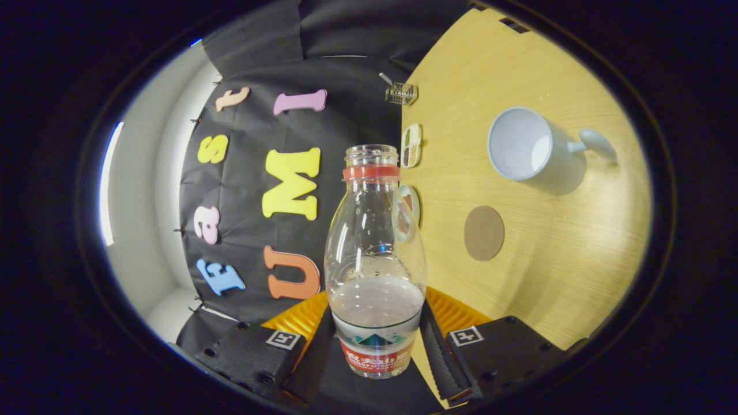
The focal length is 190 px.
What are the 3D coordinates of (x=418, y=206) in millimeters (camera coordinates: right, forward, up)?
(127, 526, 27)

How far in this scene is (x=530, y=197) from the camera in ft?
0.596

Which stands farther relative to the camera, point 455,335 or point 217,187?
point 217,187

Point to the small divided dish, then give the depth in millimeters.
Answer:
[411, 145], 583 millimeters

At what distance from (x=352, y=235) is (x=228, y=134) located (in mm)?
1120

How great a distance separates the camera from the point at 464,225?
0.329 m

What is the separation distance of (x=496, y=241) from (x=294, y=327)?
282 mm

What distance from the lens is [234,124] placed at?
696mm

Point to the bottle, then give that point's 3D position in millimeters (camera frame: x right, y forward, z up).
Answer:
(375, 259), at (1, 92, -26)

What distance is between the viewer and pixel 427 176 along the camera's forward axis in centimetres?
49.2

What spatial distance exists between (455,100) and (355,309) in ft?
1.559

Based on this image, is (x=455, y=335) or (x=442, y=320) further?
(x=442, y=320)

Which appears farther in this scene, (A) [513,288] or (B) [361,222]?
(A) [513,288]

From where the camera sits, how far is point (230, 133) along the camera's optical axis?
0.702 m

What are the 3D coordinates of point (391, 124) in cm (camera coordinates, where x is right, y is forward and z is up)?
(7.9, 76.0, 46.9)

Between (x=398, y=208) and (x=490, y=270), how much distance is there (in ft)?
0.809

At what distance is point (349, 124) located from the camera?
0.744 meters

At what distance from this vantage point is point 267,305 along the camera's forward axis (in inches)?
31.27

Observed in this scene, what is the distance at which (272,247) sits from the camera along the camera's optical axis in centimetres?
77.2
